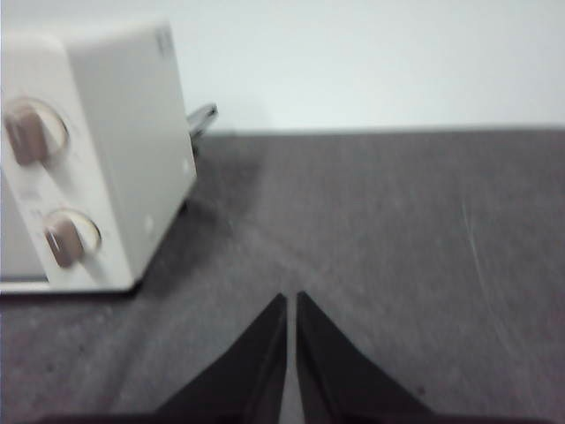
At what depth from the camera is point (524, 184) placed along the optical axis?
18.98 inches

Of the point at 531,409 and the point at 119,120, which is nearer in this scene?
the point at 531,409

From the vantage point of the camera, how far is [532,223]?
0.405 metres

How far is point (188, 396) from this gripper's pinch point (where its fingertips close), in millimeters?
56

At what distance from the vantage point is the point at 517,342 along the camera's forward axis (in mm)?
275

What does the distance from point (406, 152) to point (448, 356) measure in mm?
377

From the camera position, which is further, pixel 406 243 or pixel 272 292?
pixel 406 243

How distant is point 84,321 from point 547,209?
1.502 feet

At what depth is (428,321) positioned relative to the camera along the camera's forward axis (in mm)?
295

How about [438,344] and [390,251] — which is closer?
[438,344]

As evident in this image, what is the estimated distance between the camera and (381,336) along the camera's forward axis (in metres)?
0.283

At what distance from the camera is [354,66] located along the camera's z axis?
650 millimetres

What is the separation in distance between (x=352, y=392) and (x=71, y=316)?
0.306 m

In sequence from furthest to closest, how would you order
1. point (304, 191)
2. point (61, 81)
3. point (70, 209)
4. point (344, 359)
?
point (304, 191) > point (70, 209) > point (61, 81) > point (344, 359)

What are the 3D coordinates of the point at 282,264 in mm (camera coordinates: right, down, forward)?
(-6, 49, 362)

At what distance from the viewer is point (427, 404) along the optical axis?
237mm

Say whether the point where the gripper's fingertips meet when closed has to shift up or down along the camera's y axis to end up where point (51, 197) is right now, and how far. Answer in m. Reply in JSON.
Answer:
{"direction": "up", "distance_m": 0.038}

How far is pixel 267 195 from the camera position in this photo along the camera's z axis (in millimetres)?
485

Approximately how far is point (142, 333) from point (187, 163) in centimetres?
20.6

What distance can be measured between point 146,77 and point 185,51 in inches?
13.84

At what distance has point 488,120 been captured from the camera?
67.9cm

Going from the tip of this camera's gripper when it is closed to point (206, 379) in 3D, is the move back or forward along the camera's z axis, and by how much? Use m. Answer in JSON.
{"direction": "back", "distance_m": 0.047}

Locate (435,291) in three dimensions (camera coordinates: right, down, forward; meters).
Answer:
(0.118, 0.065, 0.324)

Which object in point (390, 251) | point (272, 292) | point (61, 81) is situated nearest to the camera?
point (61, 81)

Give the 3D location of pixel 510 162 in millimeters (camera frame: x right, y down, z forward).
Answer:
(300, -66, 544)

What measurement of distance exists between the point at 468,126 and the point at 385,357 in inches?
21.21

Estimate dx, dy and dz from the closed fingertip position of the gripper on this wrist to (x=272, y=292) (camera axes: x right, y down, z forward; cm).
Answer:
(-1.5, 3.8, 20.7)
